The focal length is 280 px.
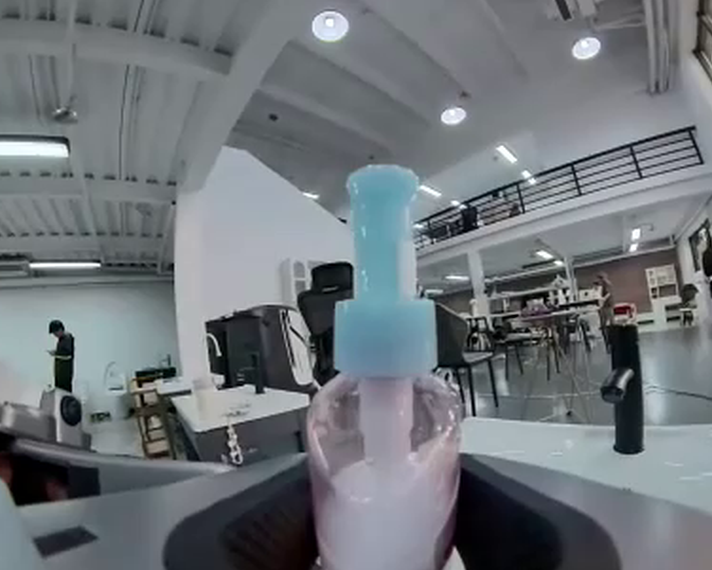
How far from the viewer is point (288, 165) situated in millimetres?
7500

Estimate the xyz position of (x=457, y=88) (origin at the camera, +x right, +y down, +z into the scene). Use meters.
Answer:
(2.078, -4.376, 5.421)

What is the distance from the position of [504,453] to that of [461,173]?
807.7 centimetres

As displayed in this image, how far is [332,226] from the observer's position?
5010 millimetres

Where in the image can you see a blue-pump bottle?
(387, 463)

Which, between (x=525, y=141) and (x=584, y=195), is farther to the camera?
(x=525, y=141)

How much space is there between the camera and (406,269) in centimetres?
7.2

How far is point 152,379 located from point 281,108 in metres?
5.767

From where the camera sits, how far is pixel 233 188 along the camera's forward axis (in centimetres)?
368.7

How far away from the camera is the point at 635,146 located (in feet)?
11.942

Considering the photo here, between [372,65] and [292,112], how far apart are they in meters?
2.041

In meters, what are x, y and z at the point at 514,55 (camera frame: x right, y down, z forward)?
(2.858, -4.528, 4.262)

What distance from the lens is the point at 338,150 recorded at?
7.273 m

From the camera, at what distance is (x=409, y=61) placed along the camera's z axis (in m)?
4.858

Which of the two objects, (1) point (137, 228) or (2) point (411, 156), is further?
(2) point (411, 156)

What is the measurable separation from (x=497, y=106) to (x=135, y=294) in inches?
318.76

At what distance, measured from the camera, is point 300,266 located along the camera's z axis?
4183 mm

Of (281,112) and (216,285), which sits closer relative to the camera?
(216,285)
